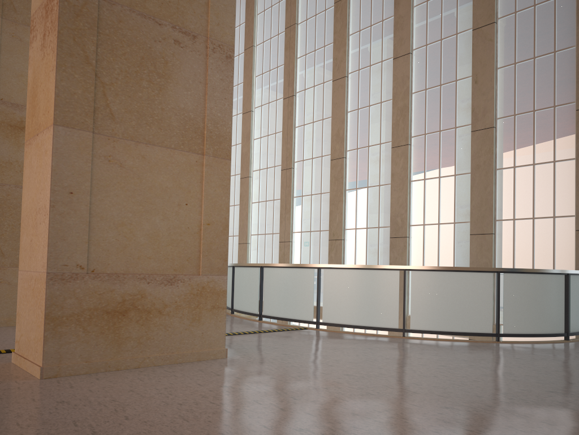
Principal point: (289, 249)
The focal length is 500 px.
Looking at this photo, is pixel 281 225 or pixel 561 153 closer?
pixel 561 153

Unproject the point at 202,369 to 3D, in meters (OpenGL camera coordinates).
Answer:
(-1.36, -1.85, -7.83)

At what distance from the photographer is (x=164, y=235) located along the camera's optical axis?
8143 mm

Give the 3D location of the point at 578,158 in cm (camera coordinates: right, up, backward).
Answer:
(835, 264, -1444)

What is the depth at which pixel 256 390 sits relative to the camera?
652 cm

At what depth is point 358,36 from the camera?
21214 mm

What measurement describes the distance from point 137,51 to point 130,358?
479 centimetres

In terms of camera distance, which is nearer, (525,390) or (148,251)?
(525,390)

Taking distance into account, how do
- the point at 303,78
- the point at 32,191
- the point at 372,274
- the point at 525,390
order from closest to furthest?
the point at 525,390 < the point at 32,191 < the point at 372,274 < the point at 303,78

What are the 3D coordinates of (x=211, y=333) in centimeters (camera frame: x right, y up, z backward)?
(-135, -144, -868)

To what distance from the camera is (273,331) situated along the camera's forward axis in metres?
12.8

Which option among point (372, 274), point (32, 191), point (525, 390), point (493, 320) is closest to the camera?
point (525, 390)

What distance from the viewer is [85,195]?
7.28 meters

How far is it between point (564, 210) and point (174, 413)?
13602mm

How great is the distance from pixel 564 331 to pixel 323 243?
1139 cm

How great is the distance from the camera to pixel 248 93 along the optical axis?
26703 millimetres

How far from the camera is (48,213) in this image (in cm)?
695

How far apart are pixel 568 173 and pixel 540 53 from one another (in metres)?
3.93

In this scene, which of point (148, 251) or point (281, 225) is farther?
point (281, 225)

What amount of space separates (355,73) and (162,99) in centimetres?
1487

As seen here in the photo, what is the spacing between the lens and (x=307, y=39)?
77.4 feet

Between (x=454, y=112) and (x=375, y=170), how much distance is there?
3.81m

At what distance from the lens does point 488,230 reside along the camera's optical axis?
16363mm
